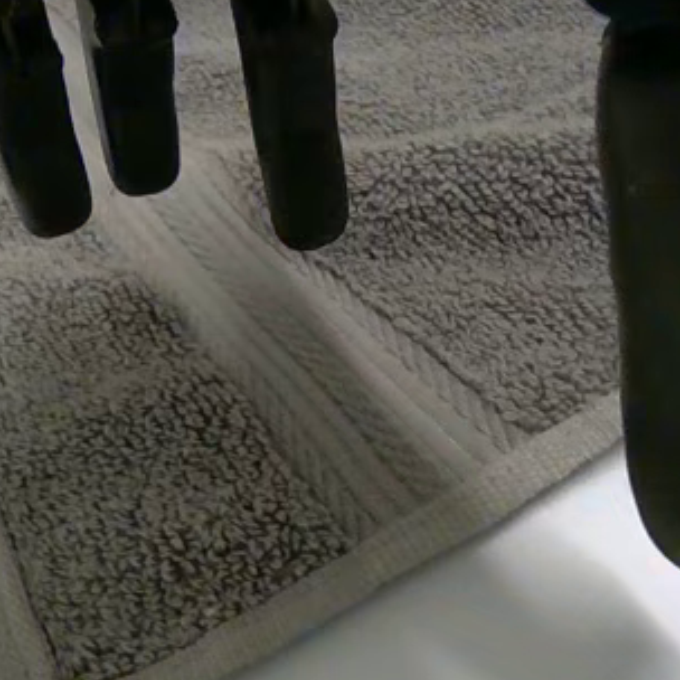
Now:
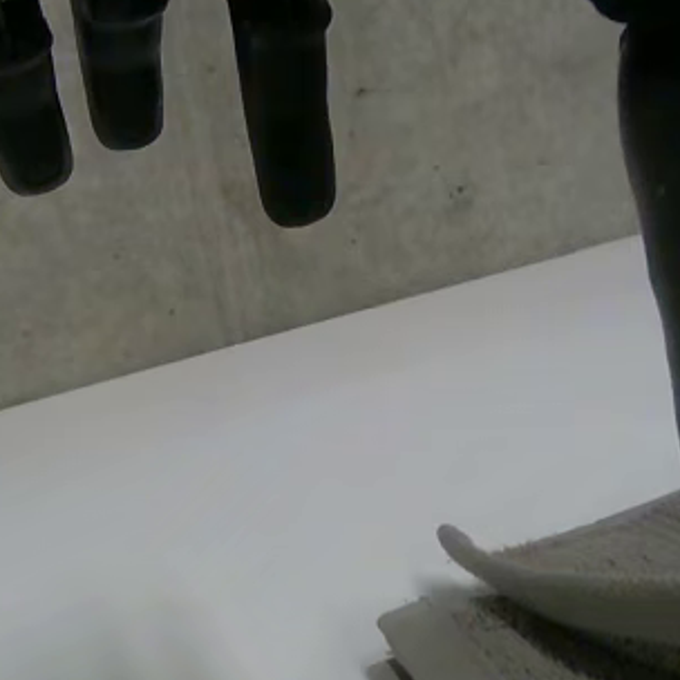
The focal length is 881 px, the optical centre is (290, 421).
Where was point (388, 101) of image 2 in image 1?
out of view
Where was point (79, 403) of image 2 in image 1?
out of view
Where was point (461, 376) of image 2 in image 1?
out of view
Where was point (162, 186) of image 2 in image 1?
out of view
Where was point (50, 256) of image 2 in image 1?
out of view
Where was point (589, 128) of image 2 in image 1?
out of view
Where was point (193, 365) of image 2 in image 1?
out of view
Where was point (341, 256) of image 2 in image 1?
out of view
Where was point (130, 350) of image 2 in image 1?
out of view
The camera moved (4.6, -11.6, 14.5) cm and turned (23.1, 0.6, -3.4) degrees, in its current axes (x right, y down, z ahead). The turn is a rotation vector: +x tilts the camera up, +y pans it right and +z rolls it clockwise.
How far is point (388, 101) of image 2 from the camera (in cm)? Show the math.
In image 1: out of view, so can't triangulate
Depth by eye ≈ 68.4 cm
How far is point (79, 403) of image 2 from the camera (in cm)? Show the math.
In image 1: out of view, so can't triangulate
Depth by eye ≈ 61.9 cm
